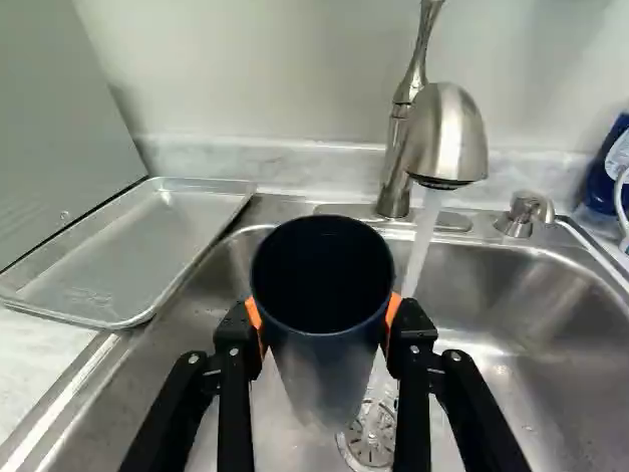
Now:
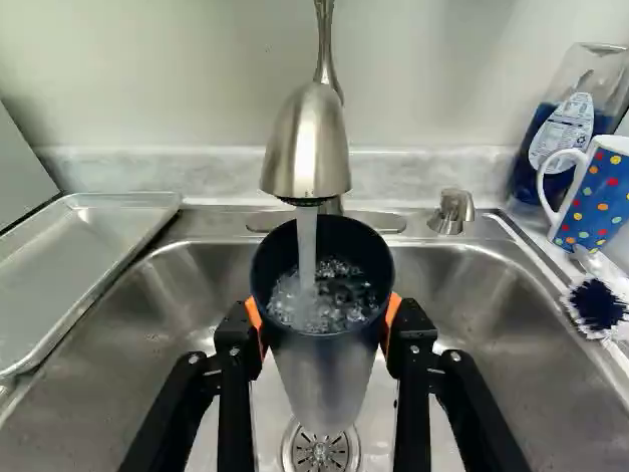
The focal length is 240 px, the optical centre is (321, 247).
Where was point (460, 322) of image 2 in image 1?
[519, 328]
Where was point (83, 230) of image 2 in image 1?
[166, 211]
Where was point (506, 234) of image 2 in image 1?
[577, 241]
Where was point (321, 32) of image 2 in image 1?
[420, 36]
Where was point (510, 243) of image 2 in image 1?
[582, 251]
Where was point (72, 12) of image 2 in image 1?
[177, 9]
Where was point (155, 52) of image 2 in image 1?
[248, 51]
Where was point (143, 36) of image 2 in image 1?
[240, 35]
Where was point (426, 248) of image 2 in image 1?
[492, 249]
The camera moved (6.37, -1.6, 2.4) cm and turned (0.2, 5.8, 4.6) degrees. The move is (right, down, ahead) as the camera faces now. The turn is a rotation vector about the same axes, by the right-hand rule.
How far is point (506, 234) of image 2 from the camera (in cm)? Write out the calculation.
In image 1: (577, 241)
Lens distortion: too large to triangulate
Depth ~ 37.3 cm
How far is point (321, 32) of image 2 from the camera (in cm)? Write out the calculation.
In image 1: (420, 36)
Lens distortion: small
With the camera's turn undone = (420, 36) rotated by (-0.2, -5.8, -4.6) degrees = (376, 38)
Parallax in x = 376 - 321 = 55 px
Pixels from centre = 376 - 321 = 55 px
Depth = (focal length * move right - pixels from centre * move ahead) / parallax = (240 * 6.37 - 55 * 2.4) / 55 = (1528.8 - 132) / 55 = 1396.8 / 55 = 25.4 cm
